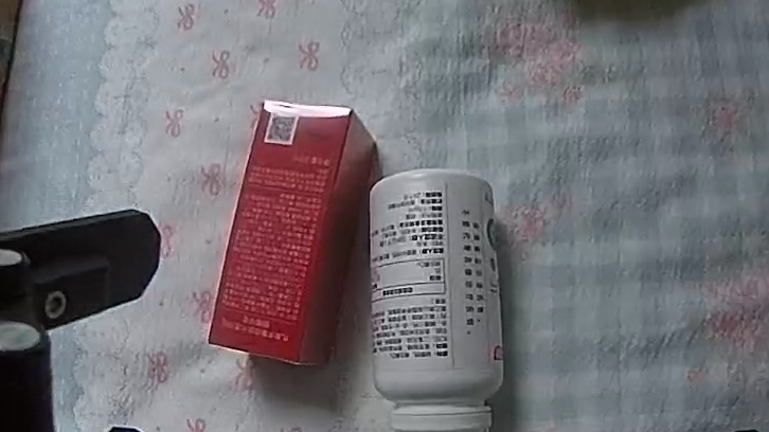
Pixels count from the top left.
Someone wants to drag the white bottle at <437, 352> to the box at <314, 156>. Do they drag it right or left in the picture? left
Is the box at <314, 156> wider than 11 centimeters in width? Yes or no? no
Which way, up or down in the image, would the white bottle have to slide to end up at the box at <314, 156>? up
